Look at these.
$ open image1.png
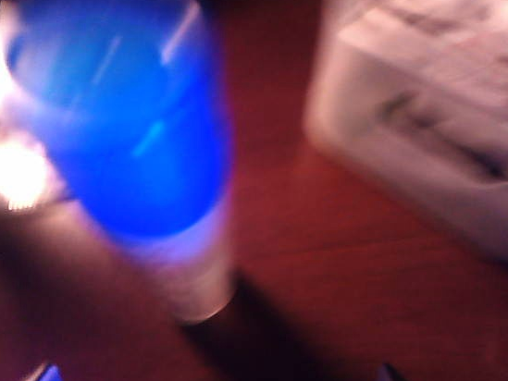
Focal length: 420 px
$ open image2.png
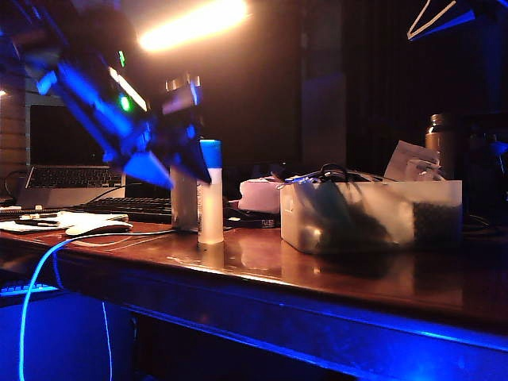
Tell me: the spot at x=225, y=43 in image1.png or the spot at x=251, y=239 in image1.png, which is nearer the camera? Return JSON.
{"estimate": "spot at x=251, y=239 in image1.png"}
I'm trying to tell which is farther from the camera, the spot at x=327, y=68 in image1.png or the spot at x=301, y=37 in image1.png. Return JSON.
{"estimate": "spot at x=301, y=37 in image1.png"}
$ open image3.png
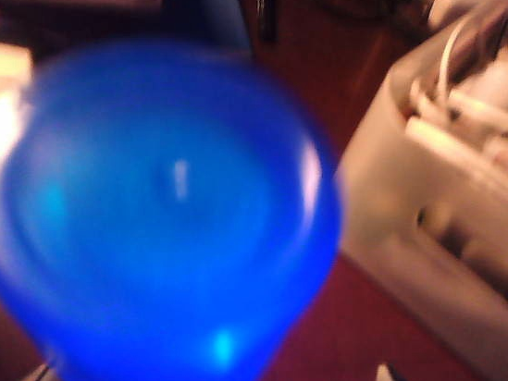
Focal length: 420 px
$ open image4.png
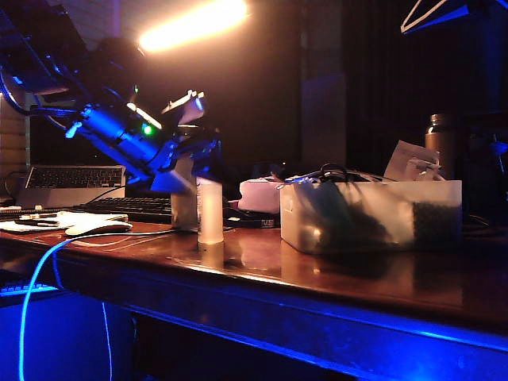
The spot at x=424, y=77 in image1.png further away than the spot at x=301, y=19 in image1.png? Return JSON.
{"estimate": false}
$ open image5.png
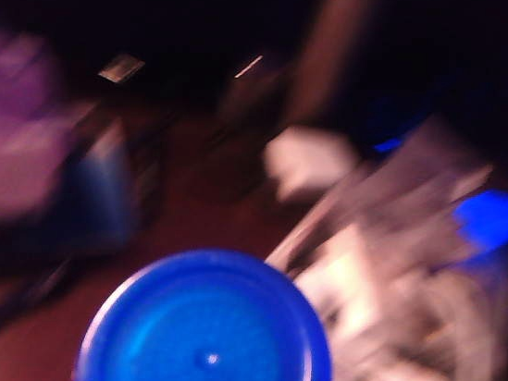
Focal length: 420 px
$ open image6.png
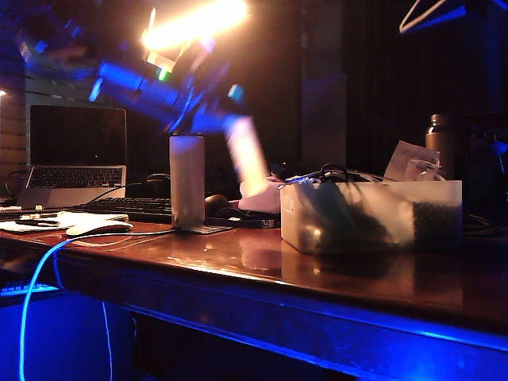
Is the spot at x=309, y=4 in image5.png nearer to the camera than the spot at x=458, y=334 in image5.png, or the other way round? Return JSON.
{"estimate": "spot at x=458, y=334 in image5.png"}
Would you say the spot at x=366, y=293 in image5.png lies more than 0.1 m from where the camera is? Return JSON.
{"estimate": true}
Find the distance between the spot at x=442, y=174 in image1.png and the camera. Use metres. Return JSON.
{"estimate_m": 0.198}
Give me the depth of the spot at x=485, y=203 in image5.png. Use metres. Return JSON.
{"estimate_m": 0.515}
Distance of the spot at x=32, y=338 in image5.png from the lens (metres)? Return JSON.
{"estimate_m": 0.262}
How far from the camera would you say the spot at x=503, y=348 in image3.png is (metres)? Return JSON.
{"estimate_m": 0.177}
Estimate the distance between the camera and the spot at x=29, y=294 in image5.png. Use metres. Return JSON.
{"estimate_m": 0.278}
